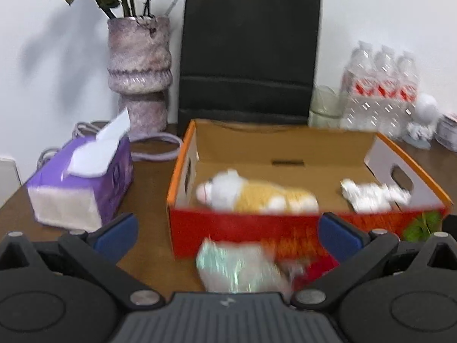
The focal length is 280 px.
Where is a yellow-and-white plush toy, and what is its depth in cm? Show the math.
Location: (227, 191)
Edge pixels: (196, 187), (315, 198)
Size in the image = √((315 − 196)² + (198 − 187)²) = 120 px
Physical size ≈ 13.9 cm
Distance from the camera = focal length × physical size / size in the image = 280 × 13.9 / 120 = 32.4 cm
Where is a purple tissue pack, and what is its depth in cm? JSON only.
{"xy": [63, 199], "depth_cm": 27.6}
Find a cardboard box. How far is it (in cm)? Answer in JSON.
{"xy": [313, 160], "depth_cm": 48.5}
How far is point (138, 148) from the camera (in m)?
0.516
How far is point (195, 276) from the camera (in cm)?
26.2
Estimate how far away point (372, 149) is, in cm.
47.1
